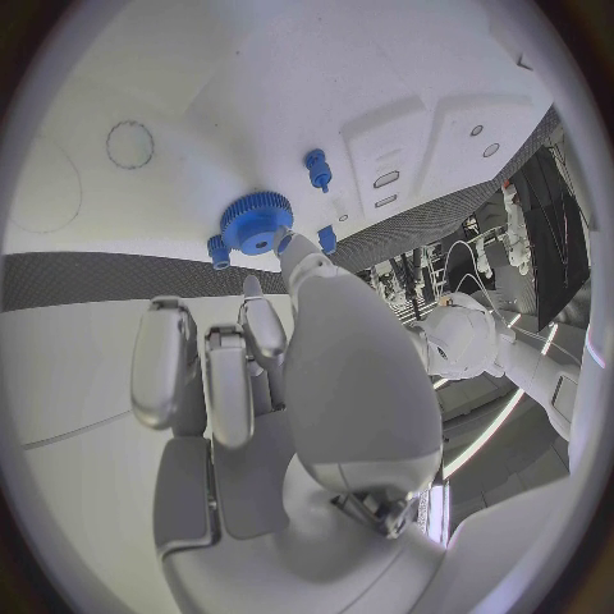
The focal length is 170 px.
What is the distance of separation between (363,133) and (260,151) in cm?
6.1

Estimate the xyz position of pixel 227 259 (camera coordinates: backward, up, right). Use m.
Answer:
(-0.142, 0.033, -0.065)

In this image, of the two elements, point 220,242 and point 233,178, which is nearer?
point 233,178

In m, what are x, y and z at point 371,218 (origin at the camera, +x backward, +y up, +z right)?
(-0.191, 0.086, 0.087)

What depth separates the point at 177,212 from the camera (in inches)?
3.66

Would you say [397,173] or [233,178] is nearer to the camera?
[233,178]

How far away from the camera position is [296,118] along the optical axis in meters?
0.066

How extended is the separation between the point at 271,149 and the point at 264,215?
4.1 centimetres

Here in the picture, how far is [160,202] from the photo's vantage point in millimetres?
78

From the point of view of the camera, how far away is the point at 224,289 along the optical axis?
29.8 cm

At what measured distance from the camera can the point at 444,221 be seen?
294mm

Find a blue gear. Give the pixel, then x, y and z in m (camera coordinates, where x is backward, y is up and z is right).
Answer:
(255, 221), at (-0.116, 0.048, -0.033)

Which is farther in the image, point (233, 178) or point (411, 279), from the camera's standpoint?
point (411, 279)

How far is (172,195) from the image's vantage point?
0.078 m

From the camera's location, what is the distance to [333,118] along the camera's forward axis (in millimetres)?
70

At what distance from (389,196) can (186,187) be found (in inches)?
6.85

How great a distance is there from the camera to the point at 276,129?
7.0cm

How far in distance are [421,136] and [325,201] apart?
0.299 ft
